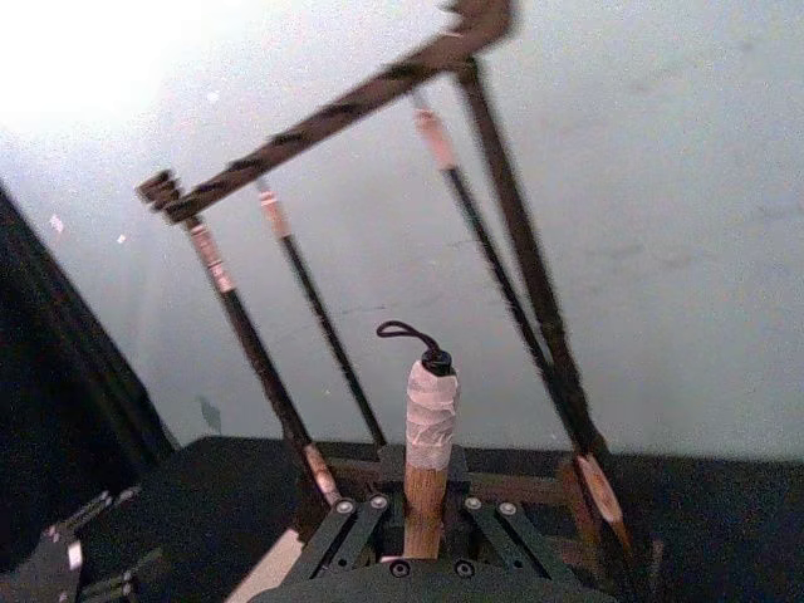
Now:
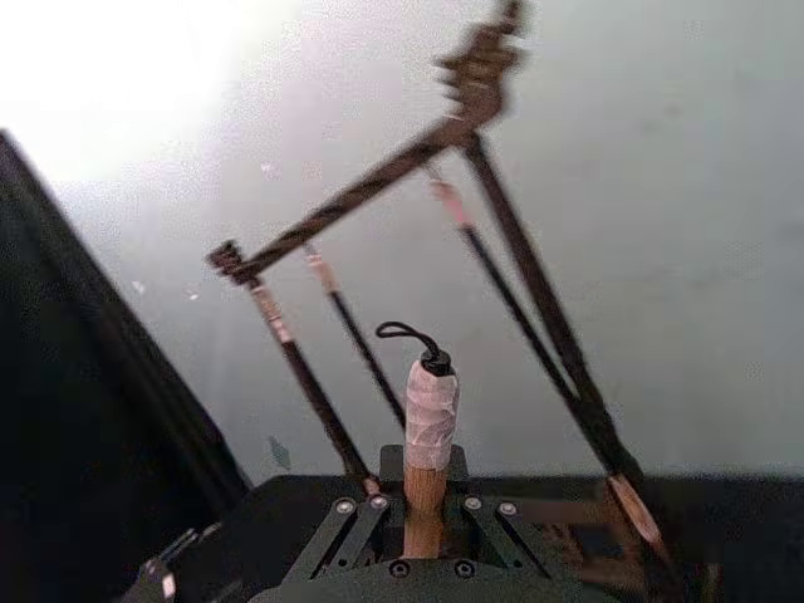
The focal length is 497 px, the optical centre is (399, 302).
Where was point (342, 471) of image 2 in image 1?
[279, 436]
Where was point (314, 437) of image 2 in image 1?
[248, 398]
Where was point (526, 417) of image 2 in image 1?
[476, 388]
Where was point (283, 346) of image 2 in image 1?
[222, 295]
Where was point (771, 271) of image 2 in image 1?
[744, 253]
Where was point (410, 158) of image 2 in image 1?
[394, 80]
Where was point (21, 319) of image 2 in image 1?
out of view
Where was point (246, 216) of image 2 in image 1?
[186, 151]
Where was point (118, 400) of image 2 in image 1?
[27, 347]
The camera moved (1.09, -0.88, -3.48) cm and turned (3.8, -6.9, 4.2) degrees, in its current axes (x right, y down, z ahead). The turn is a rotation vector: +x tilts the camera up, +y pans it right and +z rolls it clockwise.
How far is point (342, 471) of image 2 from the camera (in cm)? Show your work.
In image 1: (279, 436)
Lens distortion: small
Corrected for the turn = (279, 436) rotated by (-3.8, 6.9, -4.2) degrees = (350, 475)
Parallax in x = 350 - 342 = 8 px, too small to triangulate
Depth ≈ 80.7 cm
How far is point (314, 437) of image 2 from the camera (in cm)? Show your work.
In image 1: (248, 398)
Lens distortion: small
Corrected for the turn = (248, 398) rotated by (-3.8, 6.9, -4.2) degrees = (318, 438)
Parallax in x = 318 - 314 = 4 px, too small to triangulate
Depth ≈ 81.4 cm
